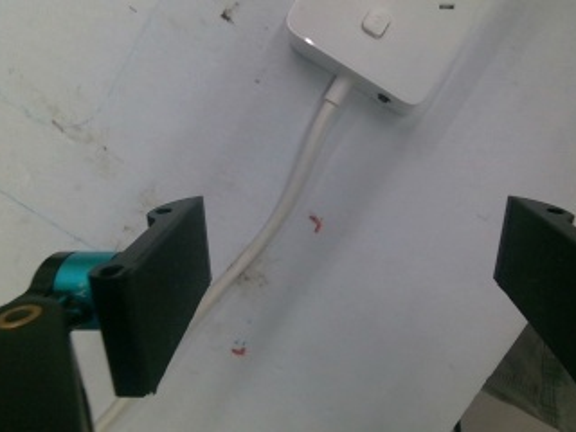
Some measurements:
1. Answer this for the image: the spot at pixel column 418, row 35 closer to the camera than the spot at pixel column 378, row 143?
Yes
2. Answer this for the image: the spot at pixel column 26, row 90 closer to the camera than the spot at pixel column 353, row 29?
No
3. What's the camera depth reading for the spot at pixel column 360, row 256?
23.9 centimetres
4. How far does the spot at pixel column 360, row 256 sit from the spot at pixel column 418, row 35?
12.8 centimetres
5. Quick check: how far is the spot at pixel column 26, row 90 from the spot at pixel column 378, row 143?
22.1 centimetres
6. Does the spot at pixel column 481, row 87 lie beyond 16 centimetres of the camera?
Yes
